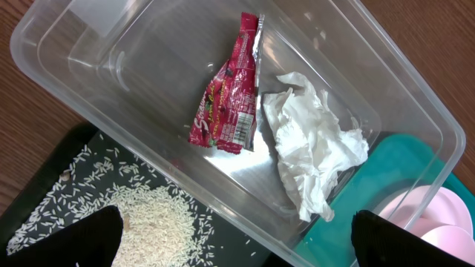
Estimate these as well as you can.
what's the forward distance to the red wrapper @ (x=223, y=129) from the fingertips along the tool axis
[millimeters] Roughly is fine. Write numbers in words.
one hundred fifty-nine millimetres
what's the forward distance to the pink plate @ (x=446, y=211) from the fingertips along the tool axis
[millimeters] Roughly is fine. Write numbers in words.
one hundred ninety-one millimetres
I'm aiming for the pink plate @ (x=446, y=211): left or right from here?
right
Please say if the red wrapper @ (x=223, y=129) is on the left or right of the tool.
left
